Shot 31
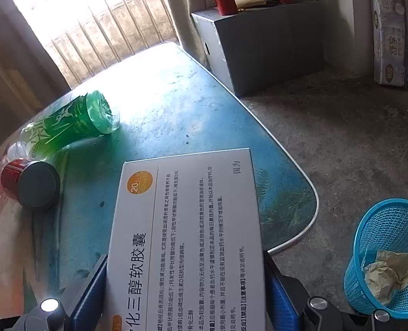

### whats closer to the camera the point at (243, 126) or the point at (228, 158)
It looks like the point at (228, 158) is nearer.

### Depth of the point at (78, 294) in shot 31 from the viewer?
About 2.8 inches from the camera.

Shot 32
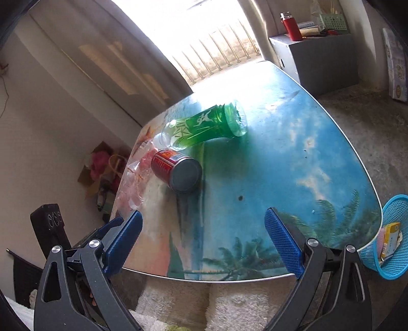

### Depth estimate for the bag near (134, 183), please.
I'd estimate 13.9 inches.

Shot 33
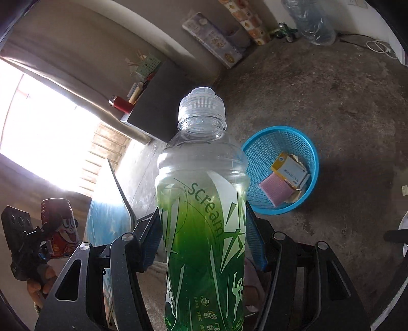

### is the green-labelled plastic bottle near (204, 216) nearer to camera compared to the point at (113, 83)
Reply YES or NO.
YES

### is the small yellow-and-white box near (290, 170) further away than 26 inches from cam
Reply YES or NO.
NO

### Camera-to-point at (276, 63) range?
Roughly 29.4 inches from the viewpoint.

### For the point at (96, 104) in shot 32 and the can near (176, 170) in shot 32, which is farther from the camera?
The point at (96, 104) in shot 32 is deeper.

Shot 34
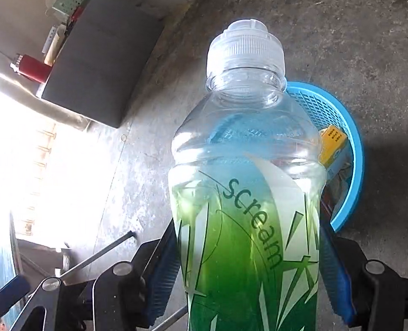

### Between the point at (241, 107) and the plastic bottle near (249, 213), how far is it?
Just about 1.5 inches.

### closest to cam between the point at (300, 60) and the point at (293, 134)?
Looks like the point at (293, 134).

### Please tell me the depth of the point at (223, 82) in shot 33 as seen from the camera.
Estimated at 41.0 inches.

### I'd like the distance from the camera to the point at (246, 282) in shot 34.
Close to 3.0 inches.

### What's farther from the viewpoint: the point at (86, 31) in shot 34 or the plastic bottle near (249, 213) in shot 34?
I think the point at (86, 31) in shot 34.

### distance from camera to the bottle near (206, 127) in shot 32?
Around 10.7 inches.

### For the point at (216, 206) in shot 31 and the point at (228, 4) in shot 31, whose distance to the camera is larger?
The point at (228, 4) in shot 31 is the farther one.

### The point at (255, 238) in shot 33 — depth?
Looks like 3.2 inches.

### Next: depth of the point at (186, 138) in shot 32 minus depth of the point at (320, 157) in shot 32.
The point at (186, 138) in shot 32 is 5.0 inches farther back.

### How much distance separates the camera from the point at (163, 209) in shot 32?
The depth is 11.6 inches.

